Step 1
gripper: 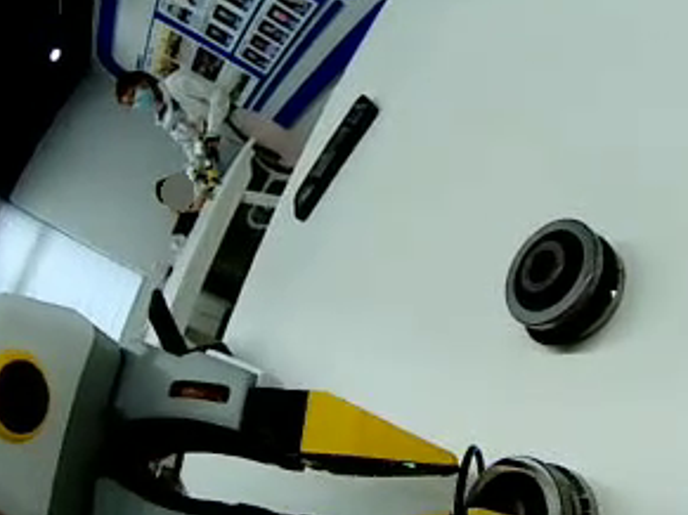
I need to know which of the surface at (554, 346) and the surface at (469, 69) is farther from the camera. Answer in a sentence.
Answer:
Of the pair the surface at (554, 346) and the surface at (469, 69), the one farther out is the surface at (469, 69).
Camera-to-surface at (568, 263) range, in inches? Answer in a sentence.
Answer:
From the lens, the surface at (568, 263) is about 5.9 in away.
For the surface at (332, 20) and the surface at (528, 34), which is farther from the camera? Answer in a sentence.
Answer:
Of the surface at (332, 20) and the surface at (528, 34), the more remote from the camera is the surface at (332, 20).
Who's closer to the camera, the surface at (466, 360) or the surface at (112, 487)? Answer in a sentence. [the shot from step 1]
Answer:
Measured from the camera, the closer of the surface at (466, 360) and the surface at (112, 487) is the surface at (112, 487).
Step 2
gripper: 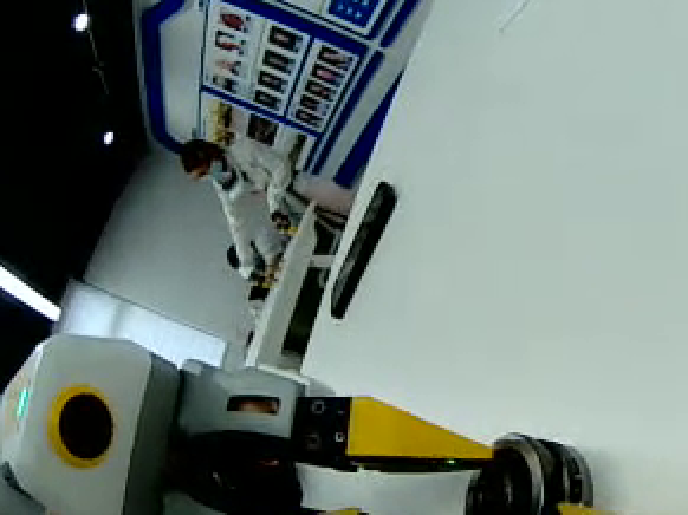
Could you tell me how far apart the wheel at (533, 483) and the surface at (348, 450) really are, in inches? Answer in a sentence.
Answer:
The wheel at (533, 483) and the surface at (348, 450) sit about 2.3 in from each other.
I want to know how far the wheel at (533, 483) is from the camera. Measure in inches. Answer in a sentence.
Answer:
The estimated depth of the wheel at (533, 483) from the camera is 4.7 in.
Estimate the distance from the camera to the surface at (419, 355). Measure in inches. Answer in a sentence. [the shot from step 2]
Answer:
The distance between the lens and the surface at (419, 355) is 11.3 in.
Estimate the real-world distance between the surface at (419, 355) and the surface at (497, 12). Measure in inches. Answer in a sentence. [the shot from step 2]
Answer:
The segment joining the surface at (419, 355) and the surface at (497, 12) has a length of 13.6 in.
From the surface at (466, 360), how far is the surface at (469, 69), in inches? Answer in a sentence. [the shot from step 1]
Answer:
A string stretched from the surface at (466, 360) to the surface at (469, 69) would measure 9.9 in.
